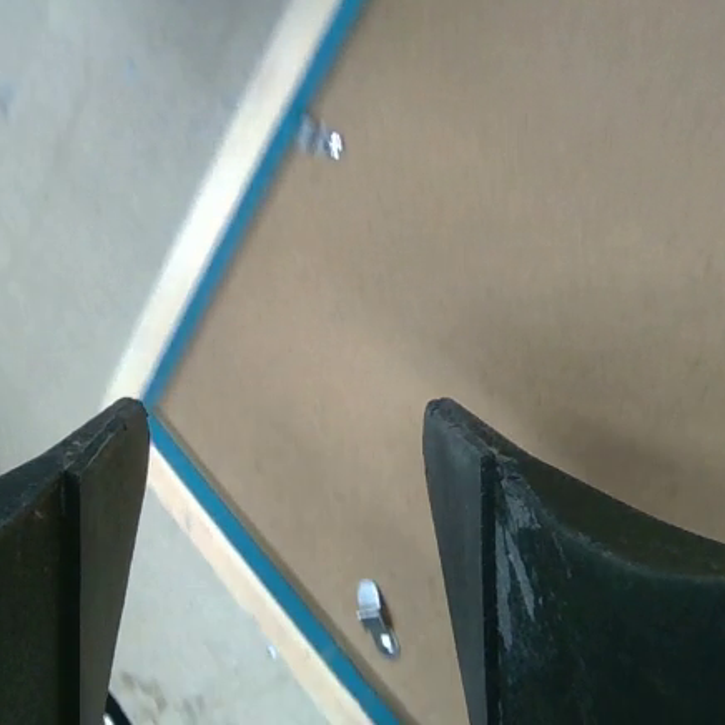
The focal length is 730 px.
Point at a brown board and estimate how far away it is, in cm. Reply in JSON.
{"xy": [634, 238], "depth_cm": 15.5}
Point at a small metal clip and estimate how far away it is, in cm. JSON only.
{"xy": [374, 617], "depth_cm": 20.7}
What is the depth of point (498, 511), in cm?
9.5
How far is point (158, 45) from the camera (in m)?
0.252
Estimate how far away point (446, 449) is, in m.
0.126
